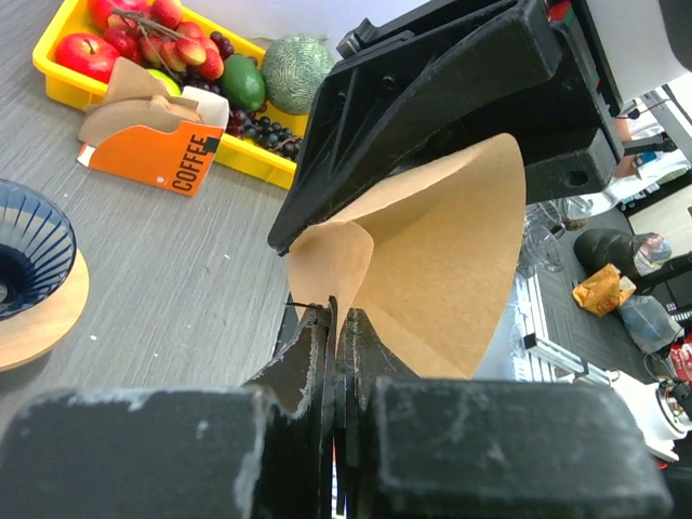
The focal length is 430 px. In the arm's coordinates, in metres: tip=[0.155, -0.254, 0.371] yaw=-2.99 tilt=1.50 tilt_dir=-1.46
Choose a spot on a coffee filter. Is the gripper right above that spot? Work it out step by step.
Coffee filter: pixel (433, 249)
Spot straight below the gripper: (144, 468)
Offset right in the picture ~ 0.023 m
Offset up in the picture ~ 0.021 m
Picture right, in the arm's axes = (cos(yaw), sin(yaw)) = (cos(-2.99), sin(-2.99)) = (-0.989, -0.151)
Picture up, in the arm's axes = (-sin(yaw), cos(yaw)) = (0.151, -0.989)
Move = offset right * picture right + offset up * picture up = 0.023 * (-0.989, -0.151) + 0.021 * (0.151, -0.989) = (-0.020, -0.024) m
Goal = tip + move = (0.155, -0.254) + (-0.020, -0.024) = (0.135, -0.278) m
Distance to move = sqrt((-0.020)**2 + (-0.024)**2) = 0.031 m
Lined up (within 0.02 m)? 0.031 >= 0.02, so no
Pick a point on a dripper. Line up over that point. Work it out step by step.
Dripper: pixel (22, 254)
Spot straight below the gripper: (144, 468)
Offset right in the picture ~ -0.135 m
Offset up in the picture ~ 0.103 m
Picture right, in the arm's axes = (cos(yaw), sin(yaw)) = (cos(-2.99), sin(-2.99)) = (-0.989, -0.151)
Picture up, in the arm's axes = (-sin(yaw), cos(yaw)) = (0.151, -0.989)
Move = offset right * picture right + offset up * picture up = -0.135 * (-0.989, -0.151) + 0.103 * (0.151, -0.989) = (0.149, -0.081) m
Goal = tip + move = (0.155, -0.254) + (0.149, -0.081) = (0.304, -0.335) m
Distance to move = sqrt(0.149**2 + (-0.081)**2) = 0.170 m
Lined up to begin with (within 0.02 m)? 0.170 >= 0.02, so no
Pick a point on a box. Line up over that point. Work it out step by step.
Box: pixel (150, 150)
Spot straight below the gripper: (144, 468)
Offset right in the picture ~ -0.089 m
Offset up in the picture ~ 0.323 m
Picture right, in the arm's axes = (cos(yaw), sin(yaw)) = (cos(-2.99), sin(-2.99)) = (-0.989, -0.151)
Picture up, in the arm's axes = (-sin(yaw), cos(yaw)) = (0.151, -0.989)
Move = offset right * picture right + offset up * picture up = -0.089 * (-0.989, -0.151) + 0.323 * (0.151, -0.989) = (0.137, -0.306) m
Goal = tip + move = (0.155, -0.254) + (0.137, -0.306) = (0.292, -0.560) m
Distance to move = sqrt(0.137**2 + (-0.306)**2) = 0.335 m
Lined up to begin with (within 0.02 m)? 0.335 >= 0.02, so no
